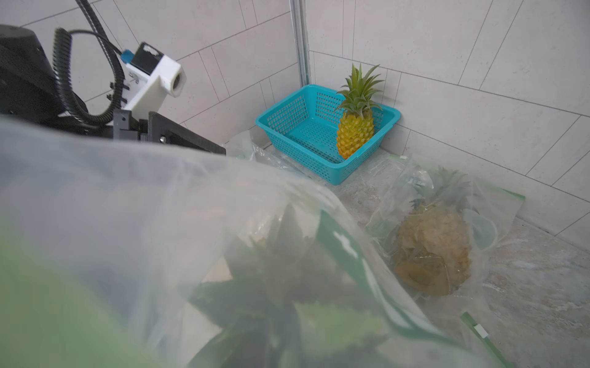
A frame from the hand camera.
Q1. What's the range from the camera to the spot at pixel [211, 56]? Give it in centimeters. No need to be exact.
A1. 57

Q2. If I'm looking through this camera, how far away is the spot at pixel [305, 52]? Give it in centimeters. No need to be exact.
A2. 66

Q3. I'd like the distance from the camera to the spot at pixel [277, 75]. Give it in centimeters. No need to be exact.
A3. 70

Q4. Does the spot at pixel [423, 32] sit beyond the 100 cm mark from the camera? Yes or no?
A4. no

